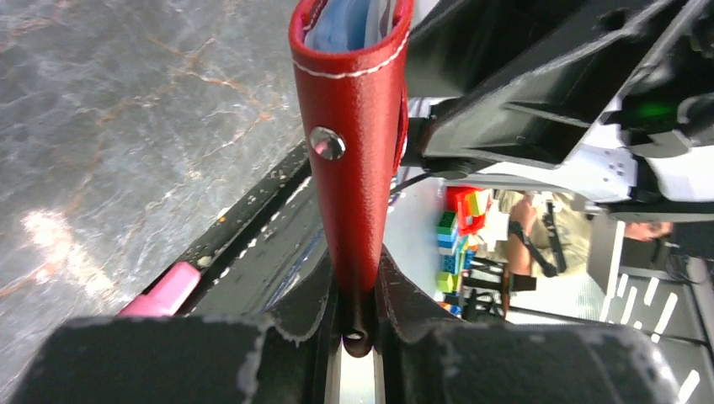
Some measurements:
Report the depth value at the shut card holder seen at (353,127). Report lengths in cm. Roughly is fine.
6
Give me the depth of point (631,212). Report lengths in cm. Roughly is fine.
47
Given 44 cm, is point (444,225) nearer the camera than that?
Nope
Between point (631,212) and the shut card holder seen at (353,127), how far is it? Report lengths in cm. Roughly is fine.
54
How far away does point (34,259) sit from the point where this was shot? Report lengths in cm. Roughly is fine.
16
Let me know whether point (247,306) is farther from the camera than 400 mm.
Nope
